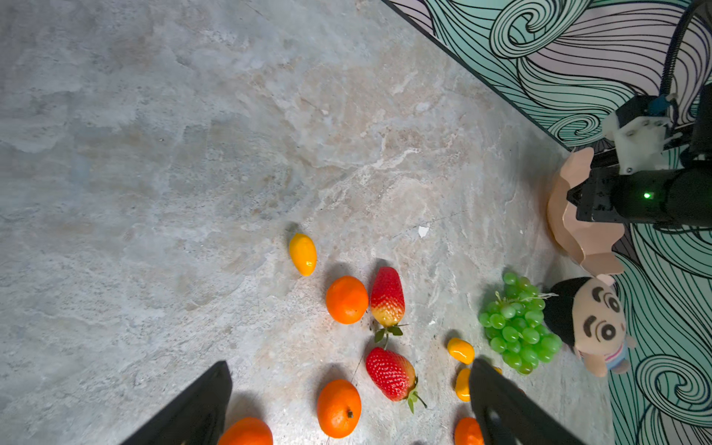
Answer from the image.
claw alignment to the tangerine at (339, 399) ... 0 inches to the left and 6 inches down
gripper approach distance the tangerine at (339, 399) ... 3 inches
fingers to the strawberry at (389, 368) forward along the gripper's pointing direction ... 4 inches
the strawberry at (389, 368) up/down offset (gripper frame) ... 6 inches down
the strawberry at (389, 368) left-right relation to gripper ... right
